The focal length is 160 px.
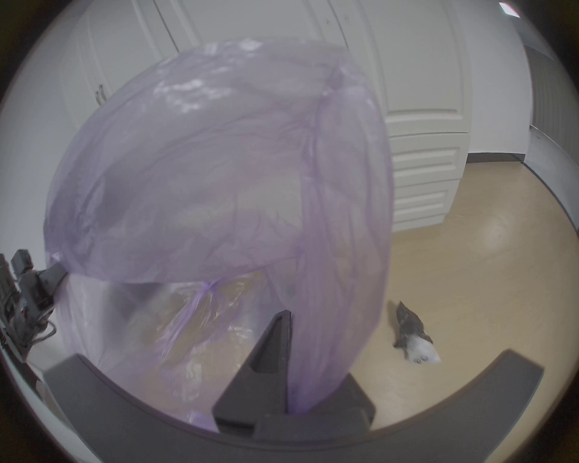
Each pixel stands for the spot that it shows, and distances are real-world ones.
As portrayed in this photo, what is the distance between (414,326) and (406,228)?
0.427 metres

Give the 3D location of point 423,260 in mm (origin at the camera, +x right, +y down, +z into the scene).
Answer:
(502, 106, 469)

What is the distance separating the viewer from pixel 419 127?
0.981 ft

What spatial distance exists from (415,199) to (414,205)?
0.028m

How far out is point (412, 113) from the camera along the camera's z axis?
0.280 m

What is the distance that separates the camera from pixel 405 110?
0.281m

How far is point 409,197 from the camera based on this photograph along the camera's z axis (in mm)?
460

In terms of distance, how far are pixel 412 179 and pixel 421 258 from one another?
0.967ft

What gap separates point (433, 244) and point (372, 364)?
19.73 inches

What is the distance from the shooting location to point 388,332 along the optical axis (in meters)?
0.372

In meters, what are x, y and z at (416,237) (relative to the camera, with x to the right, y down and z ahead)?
(0.529, 0.023, 0.540)

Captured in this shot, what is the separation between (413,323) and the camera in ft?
0.955

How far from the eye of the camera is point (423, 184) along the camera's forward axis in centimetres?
41.4

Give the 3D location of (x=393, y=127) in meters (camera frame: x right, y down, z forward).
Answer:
(0.278, -0.277, 0.320)

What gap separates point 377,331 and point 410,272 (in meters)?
0.243

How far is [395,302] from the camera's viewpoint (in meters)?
0.421

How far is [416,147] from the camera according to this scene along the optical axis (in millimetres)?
340
